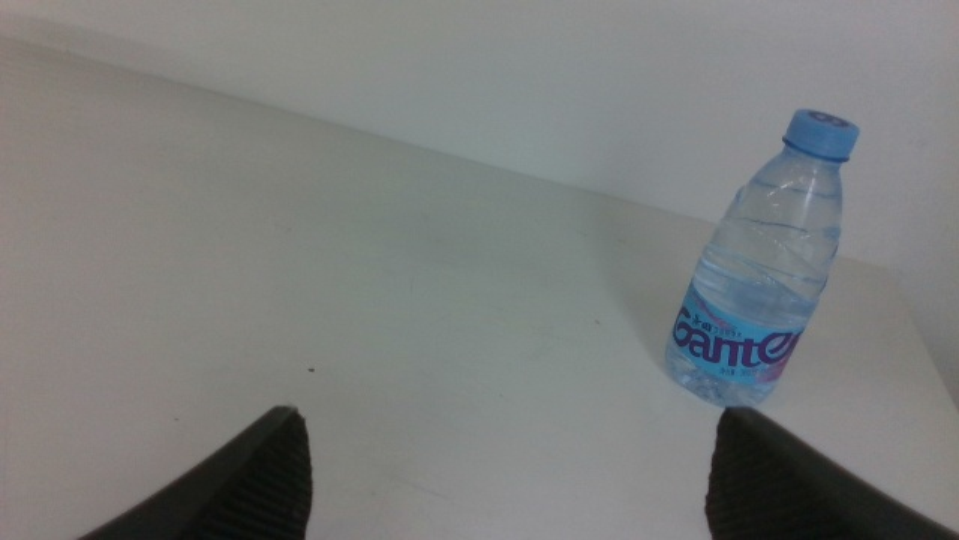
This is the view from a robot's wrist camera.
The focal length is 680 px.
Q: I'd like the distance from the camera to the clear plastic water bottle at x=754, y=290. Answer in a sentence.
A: From the lens, the clear plastic water bottle at x=754, y=290 is about 35.3 cm away.
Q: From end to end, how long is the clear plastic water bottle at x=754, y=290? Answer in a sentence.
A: Tip to tip, the clear plastic water bottle at x=754, y=290 measures about 16.4 cm.
